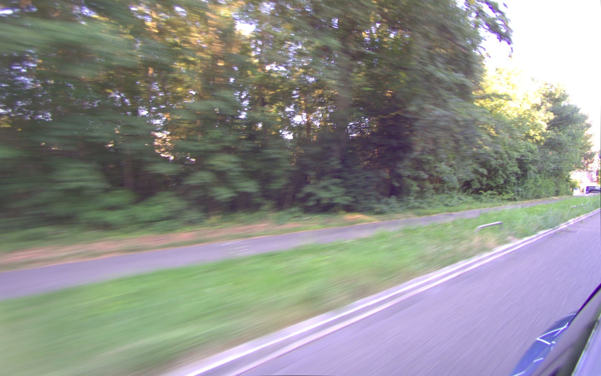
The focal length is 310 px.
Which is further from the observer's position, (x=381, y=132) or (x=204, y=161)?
(x=381, y=132)

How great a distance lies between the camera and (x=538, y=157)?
1062 inches

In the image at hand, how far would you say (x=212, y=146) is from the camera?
8.56 meters

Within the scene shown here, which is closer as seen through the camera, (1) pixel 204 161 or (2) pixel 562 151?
(1) pixel 204 161

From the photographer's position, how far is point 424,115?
8374 millimetres

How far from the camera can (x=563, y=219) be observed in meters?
11.6

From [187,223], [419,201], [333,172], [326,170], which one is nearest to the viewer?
[187,223]

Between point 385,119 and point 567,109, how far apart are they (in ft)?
91.7

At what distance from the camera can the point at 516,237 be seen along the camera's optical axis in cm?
800

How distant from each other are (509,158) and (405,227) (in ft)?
67.3

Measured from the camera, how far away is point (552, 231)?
10035 mm

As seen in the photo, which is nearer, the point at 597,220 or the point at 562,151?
the point at 597,220

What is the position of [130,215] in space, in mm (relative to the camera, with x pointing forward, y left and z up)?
(9725, 5177, -922)

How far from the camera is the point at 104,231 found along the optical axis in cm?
797

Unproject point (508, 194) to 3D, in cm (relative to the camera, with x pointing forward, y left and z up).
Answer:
(2571, -1753, -77)

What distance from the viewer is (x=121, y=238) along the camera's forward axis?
7510 millimetres

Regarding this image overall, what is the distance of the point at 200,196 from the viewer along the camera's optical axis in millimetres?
9164

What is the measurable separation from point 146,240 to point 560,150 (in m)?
40.1

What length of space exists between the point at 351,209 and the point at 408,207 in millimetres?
3860

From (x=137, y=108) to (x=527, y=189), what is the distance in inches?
1223

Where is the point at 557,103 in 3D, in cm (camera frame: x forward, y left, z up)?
(3071, -2578, 768)

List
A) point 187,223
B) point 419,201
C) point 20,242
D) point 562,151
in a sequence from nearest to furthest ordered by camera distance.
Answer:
point 20,242 < point 187,223 < point 419,201 < point 562,151

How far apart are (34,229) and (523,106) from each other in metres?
34.0
